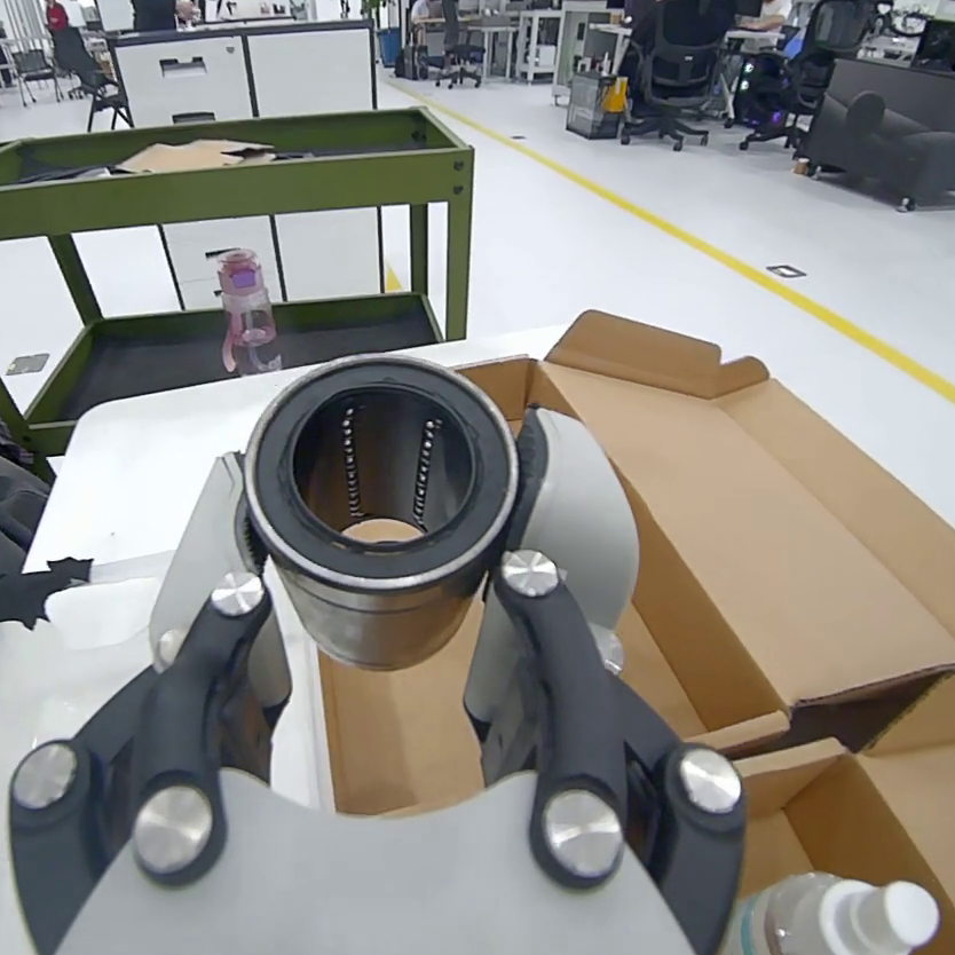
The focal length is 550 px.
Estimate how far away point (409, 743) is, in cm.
30.7
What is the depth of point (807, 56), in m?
3.227
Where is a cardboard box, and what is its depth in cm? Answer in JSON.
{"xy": [396, 742], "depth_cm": 30.9}
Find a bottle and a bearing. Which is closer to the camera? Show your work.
Bottle: at (823, 941), depth ≈ 14.6 cm
Bearing: at (383, 573), depth ≈ 9.6 cm
Depths: 9.6 < 14.6
Closer: bearing
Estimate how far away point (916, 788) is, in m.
0.217
